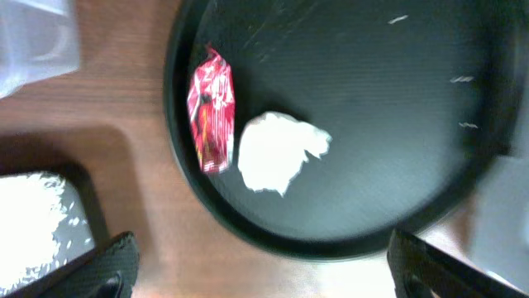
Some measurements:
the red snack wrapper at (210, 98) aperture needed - 4.0 centimeters
